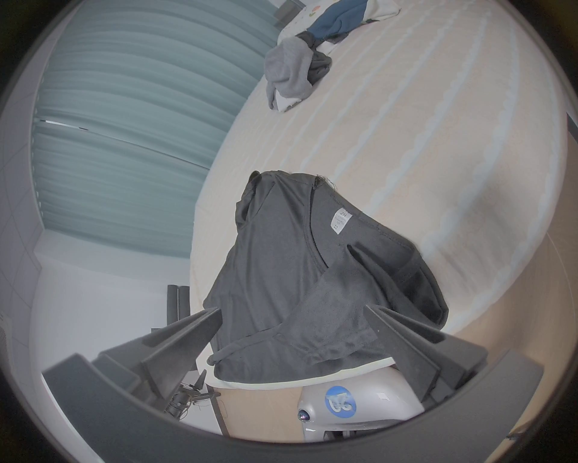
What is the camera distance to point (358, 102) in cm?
19.9

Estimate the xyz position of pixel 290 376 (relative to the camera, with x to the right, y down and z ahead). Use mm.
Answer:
(2, 233, 196)

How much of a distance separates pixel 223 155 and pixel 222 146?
0.24 m

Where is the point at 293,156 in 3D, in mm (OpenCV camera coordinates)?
(9, -154, 303)

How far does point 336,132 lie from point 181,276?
2.74 metres

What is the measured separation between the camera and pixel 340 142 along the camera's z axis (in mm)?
219

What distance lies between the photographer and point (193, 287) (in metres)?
0.80

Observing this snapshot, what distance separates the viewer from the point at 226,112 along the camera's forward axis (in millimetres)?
1131

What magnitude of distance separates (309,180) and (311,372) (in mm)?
290

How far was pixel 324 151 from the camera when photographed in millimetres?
241

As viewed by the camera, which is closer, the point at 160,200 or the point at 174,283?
the point at 160,200

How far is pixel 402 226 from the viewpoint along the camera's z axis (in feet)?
0.46

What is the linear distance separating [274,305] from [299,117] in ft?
1.34

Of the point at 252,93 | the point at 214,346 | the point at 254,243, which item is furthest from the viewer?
the point at 252,93

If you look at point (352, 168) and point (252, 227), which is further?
point (252, 227)

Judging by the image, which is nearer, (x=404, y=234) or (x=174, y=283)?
(x=404, y=234)

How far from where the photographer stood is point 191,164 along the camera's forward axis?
1.35 metres

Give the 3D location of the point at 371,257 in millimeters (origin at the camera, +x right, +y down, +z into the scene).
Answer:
(89, 28, 155)

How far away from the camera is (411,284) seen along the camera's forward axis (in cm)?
11.7

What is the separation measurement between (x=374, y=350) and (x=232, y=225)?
457mm

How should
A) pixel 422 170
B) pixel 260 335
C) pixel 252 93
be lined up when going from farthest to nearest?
pixel 252 93 > pixel 260 335 > pixel 422 170

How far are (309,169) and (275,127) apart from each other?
254mm

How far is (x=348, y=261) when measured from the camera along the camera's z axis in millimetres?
151
